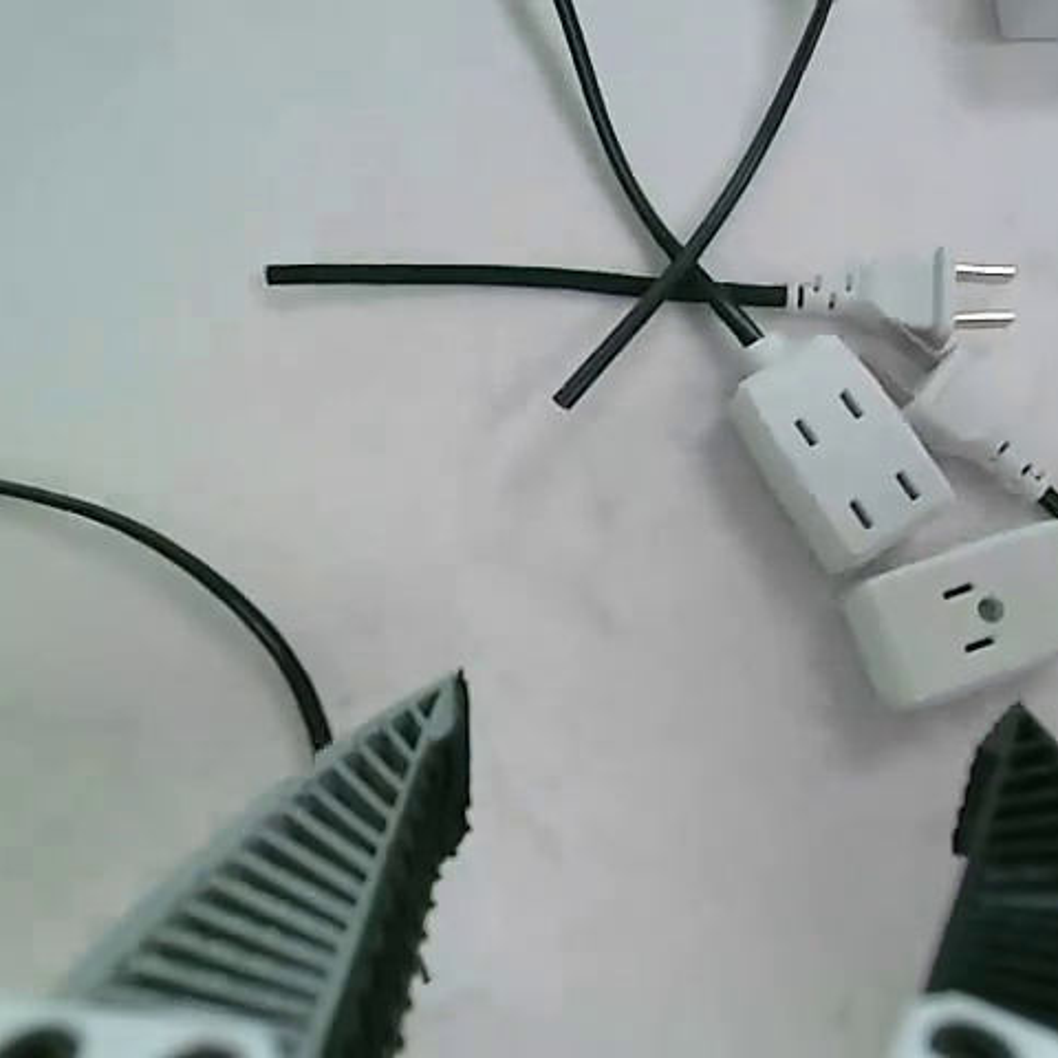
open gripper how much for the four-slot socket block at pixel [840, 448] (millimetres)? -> About 33 mm, judging by the image.
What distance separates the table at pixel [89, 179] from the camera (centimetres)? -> Depth: 26.6 cm.
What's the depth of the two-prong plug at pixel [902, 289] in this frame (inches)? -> Around 9.2 in.
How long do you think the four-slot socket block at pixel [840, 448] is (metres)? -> It's 0.053 m long.
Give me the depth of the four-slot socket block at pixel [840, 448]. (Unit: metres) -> Its depth is about 0.219 m.
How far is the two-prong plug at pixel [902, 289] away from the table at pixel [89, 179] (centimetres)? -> I get 21.0 cm.
